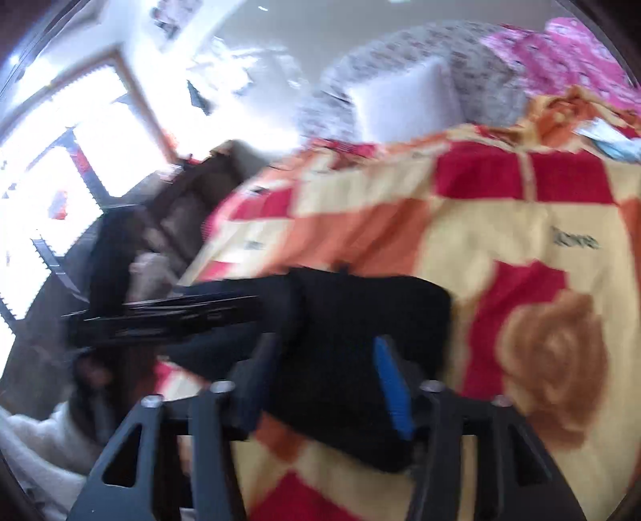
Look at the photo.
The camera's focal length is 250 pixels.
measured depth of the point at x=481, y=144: 0.37 m
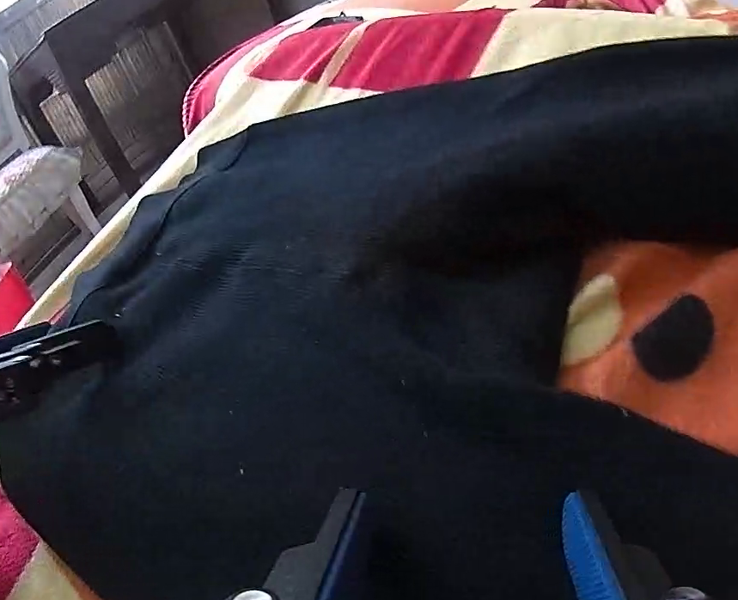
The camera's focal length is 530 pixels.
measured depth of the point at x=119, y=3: 1.31 m
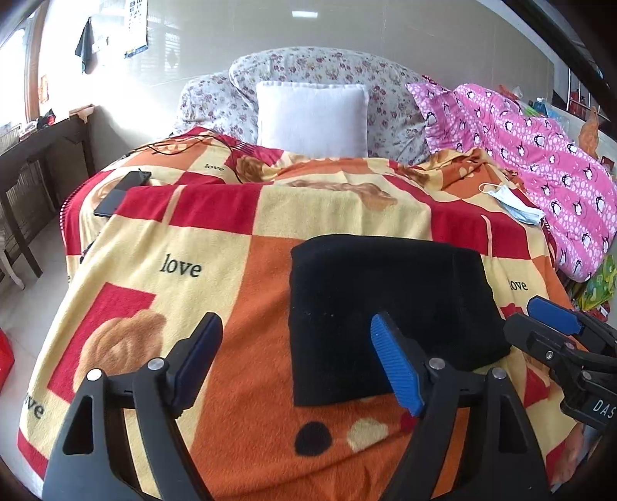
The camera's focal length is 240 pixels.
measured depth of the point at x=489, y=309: 0.17 m
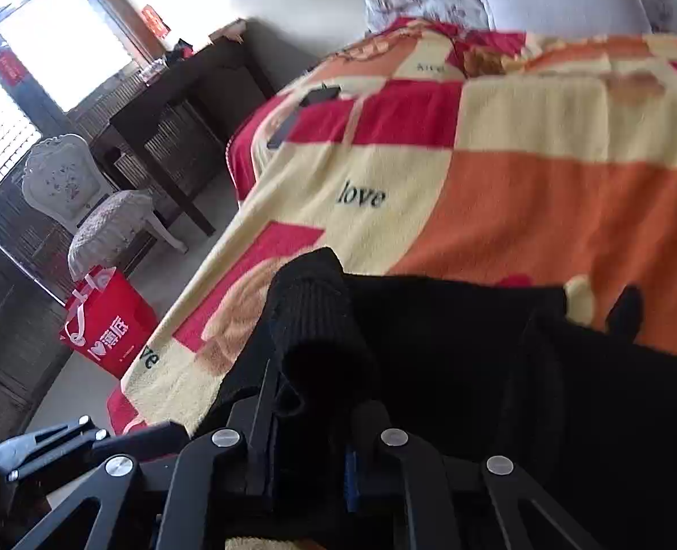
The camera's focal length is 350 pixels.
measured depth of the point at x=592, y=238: 0.17 m
